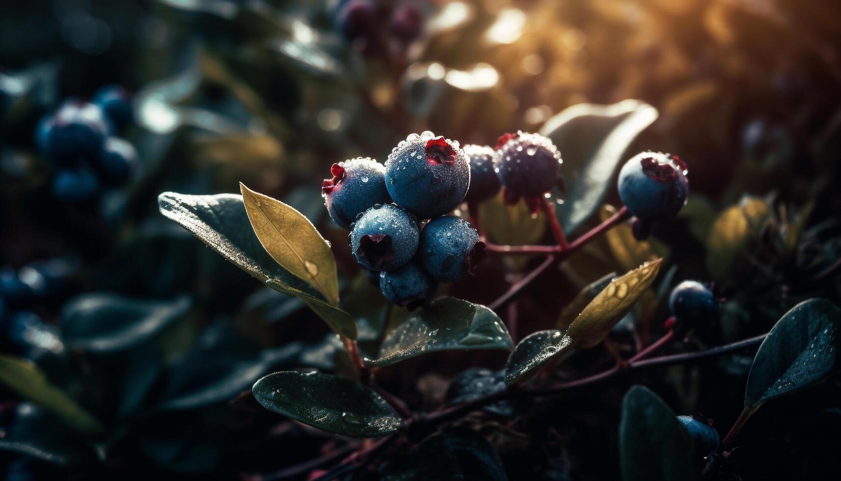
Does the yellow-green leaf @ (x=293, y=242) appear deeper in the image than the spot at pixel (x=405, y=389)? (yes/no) no
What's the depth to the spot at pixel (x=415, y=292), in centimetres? 10.9 cm, roughly.
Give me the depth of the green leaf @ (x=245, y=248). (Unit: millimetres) I'd say 120 mm.
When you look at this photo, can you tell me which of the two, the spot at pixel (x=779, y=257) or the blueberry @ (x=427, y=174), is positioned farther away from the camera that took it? The spot at pixel (x=779, y=257) is the more distant one.
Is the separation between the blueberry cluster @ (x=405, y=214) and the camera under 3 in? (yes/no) no
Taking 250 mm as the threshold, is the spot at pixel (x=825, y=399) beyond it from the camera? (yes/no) no
